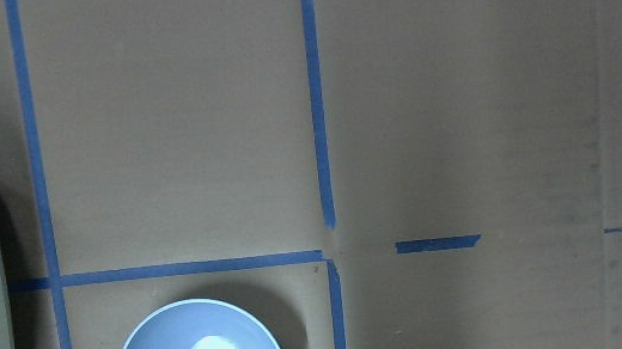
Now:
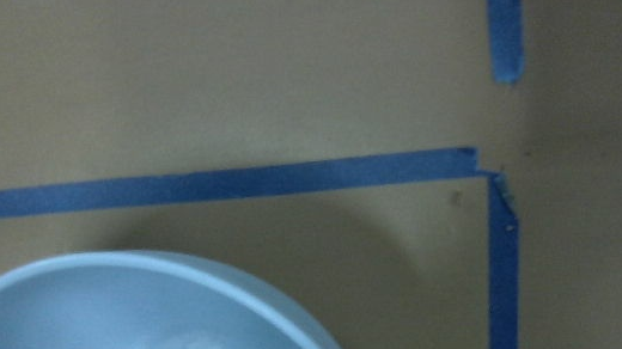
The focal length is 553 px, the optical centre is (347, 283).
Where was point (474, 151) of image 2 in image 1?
[320, 251]
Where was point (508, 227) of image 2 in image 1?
[336, 280]
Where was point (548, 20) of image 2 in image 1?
[343, 206]
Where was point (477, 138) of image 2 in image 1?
[321, 246]
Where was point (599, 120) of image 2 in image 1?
[365, 240]
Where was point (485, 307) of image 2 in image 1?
[329, 313]
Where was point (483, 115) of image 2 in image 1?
[323, 238]
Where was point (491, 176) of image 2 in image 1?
[327, 260]
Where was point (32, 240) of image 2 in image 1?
[138, 289]
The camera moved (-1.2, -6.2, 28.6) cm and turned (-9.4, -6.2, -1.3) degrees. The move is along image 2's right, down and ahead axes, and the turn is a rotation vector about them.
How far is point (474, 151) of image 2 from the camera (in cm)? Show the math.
Same point in image 1: (320, 251)
Lens distortion: small
Corrected for the turn = (320, 251) rotated by (9.4, 6.2, 1.3) degrees = (382, 158)
Parallax in x = 382 - 474 = -92 px
Pixels from centre = 382 - 347 = 35 px
Depth = (focal length × move right - pixels from centre × move ahead) / parallax = (553 × (-1.2) - 35 × 28.6) / (-92) = (-663.6 - 1001) / (-92) = -1664.6 / (-92) = 18.1 cm
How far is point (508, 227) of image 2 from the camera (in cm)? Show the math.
Same point in image 1: (336, 280)
Lens distortion: small
Corrected for the turn = (336, 280) rotated by (9.4, 6.2, 1.3) degrees = (397, 189)
Parallax in x = 397 - 508 = -111 px
Pixels from centre = 397 - 347 = 50 px
Depth = (focal length × move right - pixels from centre × move ahead) / parallax = (553 × (-1.2) - 50 × 28.6) / (-111) = (-663.6 - 1430) / (-111) = -2093.6 / (-111) = 18.9 cm
